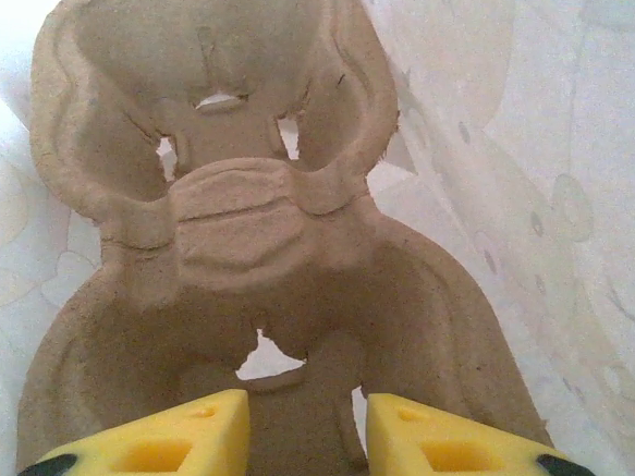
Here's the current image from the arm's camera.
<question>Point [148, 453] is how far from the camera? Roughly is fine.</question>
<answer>Approx. 0.07 m</answer>
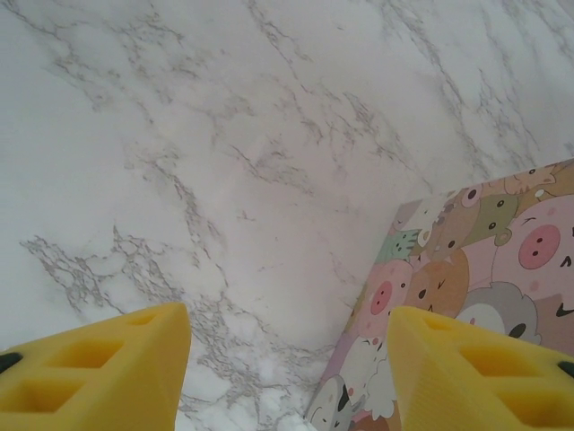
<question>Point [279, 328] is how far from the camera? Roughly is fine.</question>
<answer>Approx. 0.28 m</answer>
